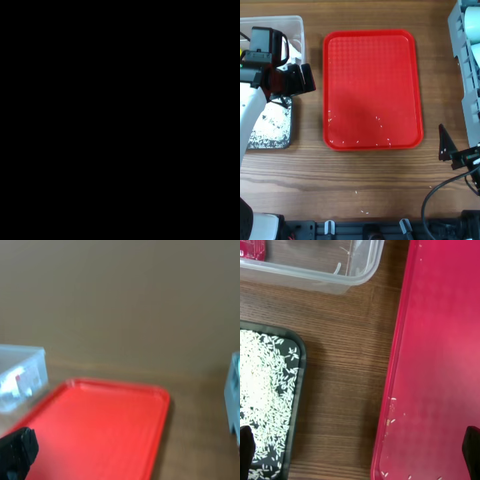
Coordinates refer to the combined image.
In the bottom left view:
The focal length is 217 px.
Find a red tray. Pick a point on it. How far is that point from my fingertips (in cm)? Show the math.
Where the fingertips would meet: at (136, 438), depth ≈ 9.5 cm
Red tray: at (98, 426), depth ≈ 45.2 cm
Forward = object depth - fingertip depth = 45.2 - 9.5 = 35.7 cm
Right of the fingertips ≈ -8.0 cm
Down from the fingertips ≈ 10.7 cm
Straight-line distance = √(forward² + right² + down²) = √(35.7² + (-8.0)² + 10.7²) = 38.1 cm
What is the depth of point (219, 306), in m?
0.552
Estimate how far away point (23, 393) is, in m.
0.545
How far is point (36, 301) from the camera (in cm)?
70.4
